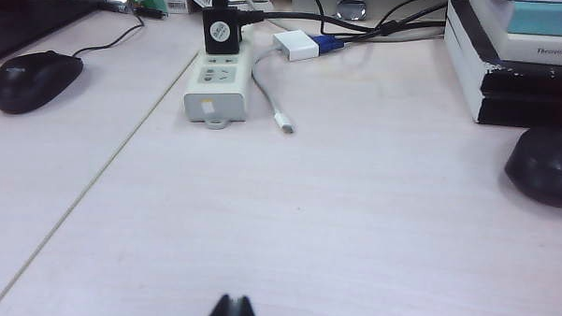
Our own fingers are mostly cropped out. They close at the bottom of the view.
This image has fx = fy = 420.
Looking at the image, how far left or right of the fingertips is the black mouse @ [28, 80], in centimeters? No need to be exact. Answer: left by 14
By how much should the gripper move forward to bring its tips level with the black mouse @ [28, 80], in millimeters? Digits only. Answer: 169
